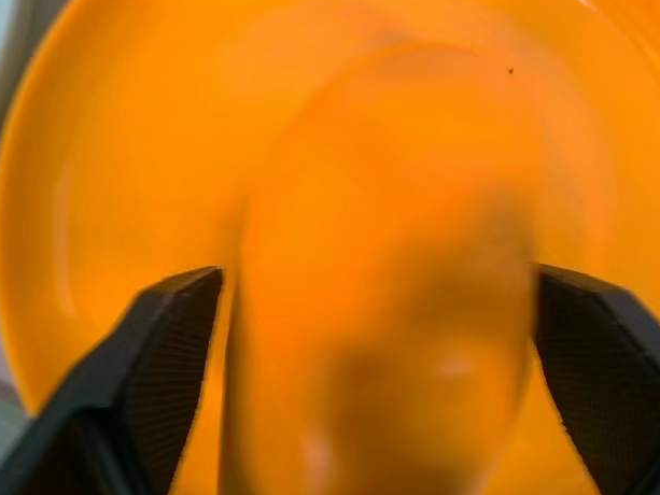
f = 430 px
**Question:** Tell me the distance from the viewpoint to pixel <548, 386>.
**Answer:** 7.9 cm

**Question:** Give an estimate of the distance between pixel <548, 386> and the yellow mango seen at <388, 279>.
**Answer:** 3.8 cm

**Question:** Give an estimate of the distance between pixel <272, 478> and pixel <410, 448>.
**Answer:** 2.4 cm

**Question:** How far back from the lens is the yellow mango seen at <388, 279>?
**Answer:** 7.2 cm

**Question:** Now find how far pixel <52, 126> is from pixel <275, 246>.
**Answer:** 7.0 cm

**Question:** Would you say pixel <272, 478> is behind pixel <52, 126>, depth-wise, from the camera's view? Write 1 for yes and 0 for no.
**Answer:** 0

